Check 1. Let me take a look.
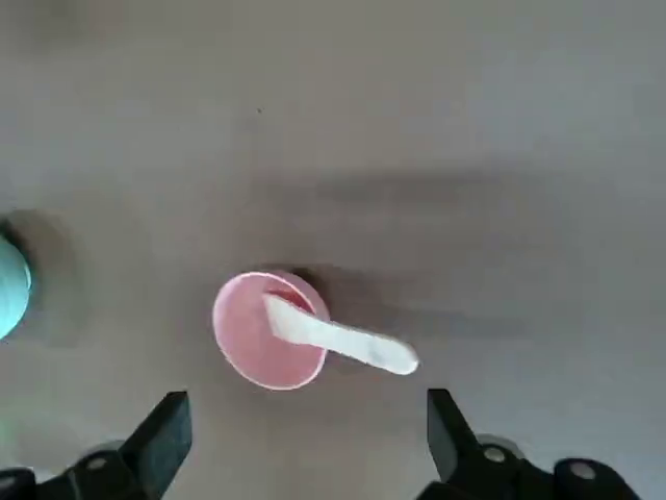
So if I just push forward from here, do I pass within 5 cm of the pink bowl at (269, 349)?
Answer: nope
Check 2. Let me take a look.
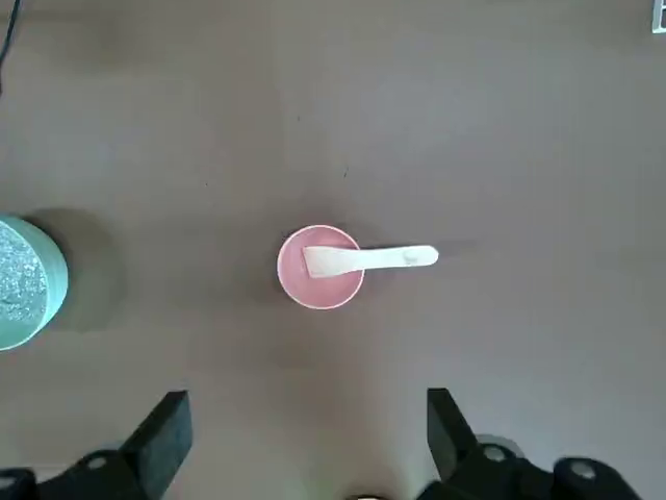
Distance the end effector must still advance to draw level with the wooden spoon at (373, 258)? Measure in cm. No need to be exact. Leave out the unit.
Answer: 38
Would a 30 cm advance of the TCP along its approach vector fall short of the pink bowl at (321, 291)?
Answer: yep
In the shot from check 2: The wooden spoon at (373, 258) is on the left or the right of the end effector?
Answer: right
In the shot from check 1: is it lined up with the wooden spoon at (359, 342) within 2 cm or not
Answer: nope
